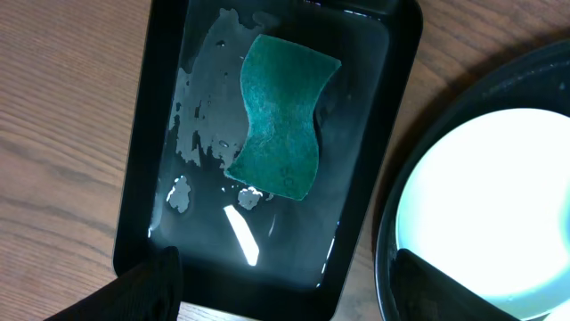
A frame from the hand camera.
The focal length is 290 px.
jaws-to-tray near (268, 275) translation:
Left 0.017 meters, then down 0.144 meters, then forward 0.126 meters.
camera range to the green sponge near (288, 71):
0.216 meters.
the green sponge vertical displacement from fingertip boresight, wrist camera:
Up 0.037 meters.
